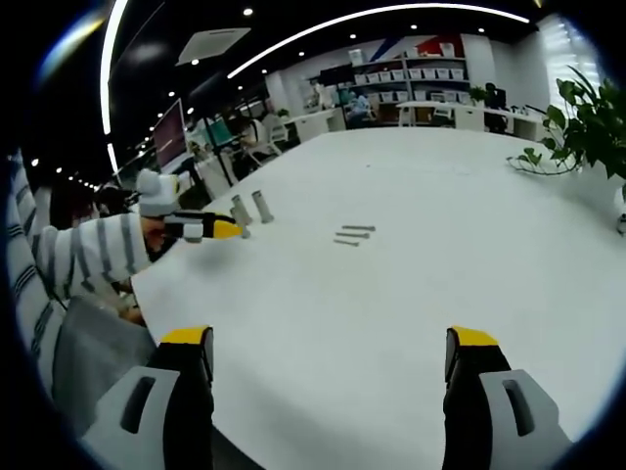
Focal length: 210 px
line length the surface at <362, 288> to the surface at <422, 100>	5.14 m.
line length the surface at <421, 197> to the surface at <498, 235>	0.16 m.
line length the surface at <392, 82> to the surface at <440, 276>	5.26 m.
